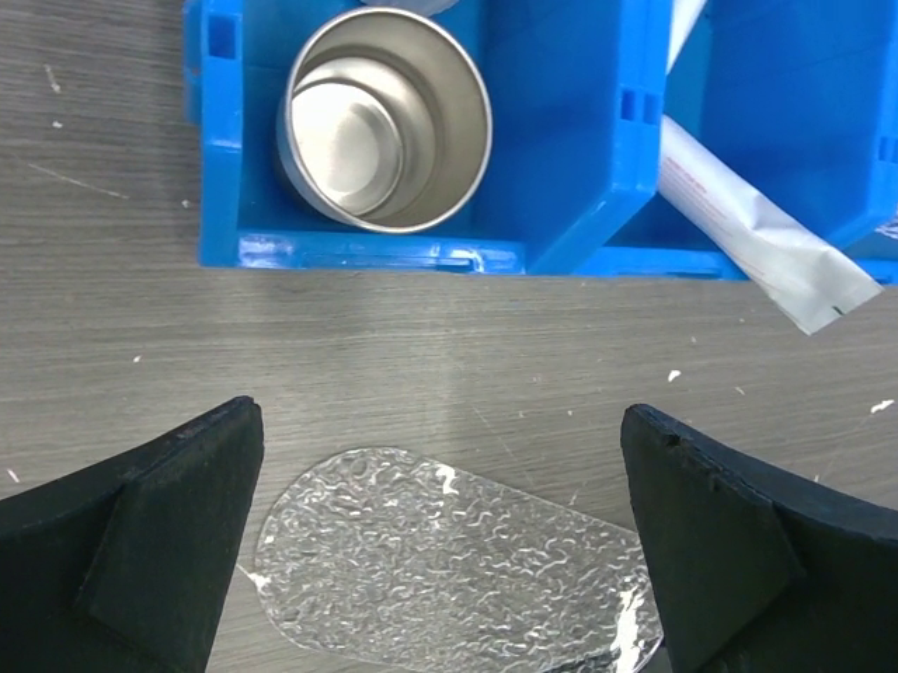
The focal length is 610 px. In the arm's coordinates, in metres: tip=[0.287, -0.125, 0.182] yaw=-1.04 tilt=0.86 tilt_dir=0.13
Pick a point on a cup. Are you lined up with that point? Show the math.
Cup: at (386, 118)
Spot straight below the gripper: (305, 345)
Gap right in the image ≈ 0.037 m
Gap up in the image ≈ 0.109 m
Image right, in the arm's axes = (cos(yaw), sin(yaw)) = (cos(-1.04), sin(-1.04)) = (0.506, -0.862)
Image up, in the arm's axes = (-sin(yaw), cos(yaw)) = (0.862, 0.506)
Move = gap right * image right + gap up * image up = 0.037 * (0.506, -0.862) + 0.109 * (0.862, 0.506) = (0.113, 0.023) m
Goal = tip + move = (0.287, -0.125) + (0.113, 0.023) = (0.400, -0.102) m
Length of the move = sqrt(0.113^2 + 0.023^2) = 0.115 m
Lined up (within 0.02 m)? 0.115 >= 0.02, so no
